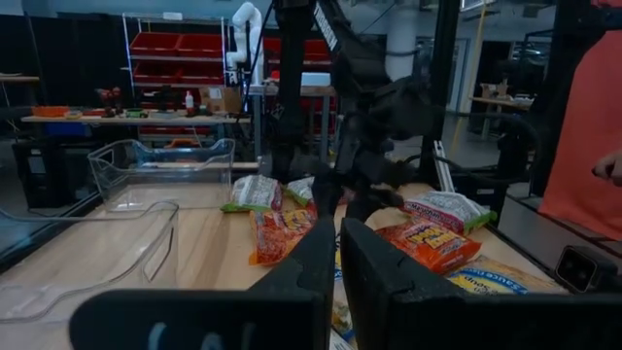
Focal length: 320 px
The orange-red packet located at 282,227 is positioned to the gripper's left.
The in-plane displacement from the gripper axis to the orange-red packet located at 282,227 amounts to 0.060 m left and 0.189 m down.
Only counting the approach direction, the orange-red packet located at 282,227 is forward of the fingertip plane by 0.345 m.
